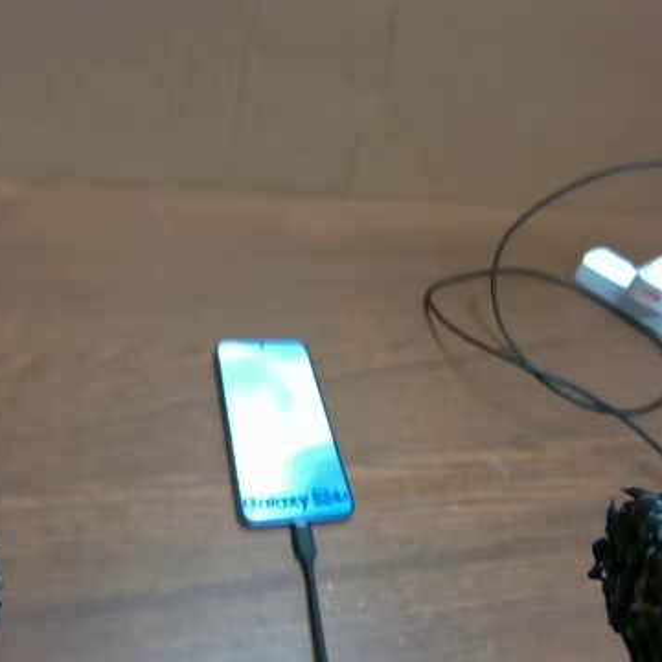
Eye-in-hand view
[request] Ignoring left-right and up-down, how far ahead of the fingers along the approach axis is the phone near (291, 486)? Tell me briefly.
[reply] Approximately 9.2 inches.
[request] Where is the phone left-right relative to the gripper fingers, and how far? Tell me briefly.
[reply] I'd say 0.2 inches right.
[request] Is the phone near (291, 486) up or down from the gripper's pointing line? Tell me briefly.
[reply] Move the gripper down.
